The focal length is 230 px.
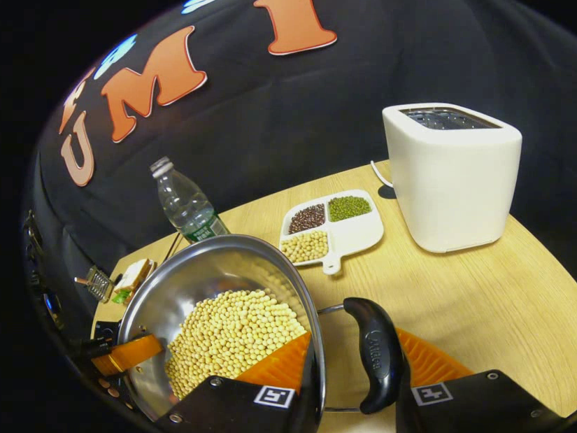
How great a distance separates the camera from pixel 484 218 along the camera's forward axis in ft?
0.491

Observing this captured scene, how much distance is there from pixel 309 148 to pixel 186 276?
415mm

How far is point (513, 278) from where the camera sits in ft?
0.416

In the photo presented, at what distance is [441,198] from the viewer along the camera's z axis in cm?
15.7

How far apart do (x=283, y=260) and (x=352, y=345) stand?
0.109 meters

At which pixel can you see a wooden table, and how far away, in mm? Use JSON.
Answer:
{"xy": [495, 304], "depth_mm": 121}

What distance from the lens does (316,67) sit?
0.403 meters

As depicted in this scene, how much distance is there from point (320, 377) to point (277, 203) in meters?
0.408

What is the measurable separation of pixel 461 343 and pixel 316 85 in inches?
22.22

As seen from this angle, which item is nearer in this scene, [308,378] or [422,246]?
[308,378]

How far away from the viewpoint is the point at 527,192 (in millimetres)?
315

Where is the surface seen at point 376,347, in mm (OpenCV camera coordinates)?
(38, 71, 84)

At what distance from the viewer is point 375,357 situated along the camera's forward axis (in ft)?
0.258

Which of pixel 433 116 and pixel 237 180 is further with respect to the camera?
pixel 237 180

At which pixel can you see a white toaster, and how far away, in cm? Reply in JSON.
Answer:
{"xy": [453, 175], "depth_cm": 14.0}

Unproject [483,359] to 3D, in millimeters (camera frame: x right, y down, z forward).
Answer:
(144, 130, 89)

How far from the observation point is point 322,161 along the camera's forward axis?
1.748 feet

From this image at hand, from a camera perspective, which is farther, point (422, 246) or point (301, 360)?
point (422, 246)

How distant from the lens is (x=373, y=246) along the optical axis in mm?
257
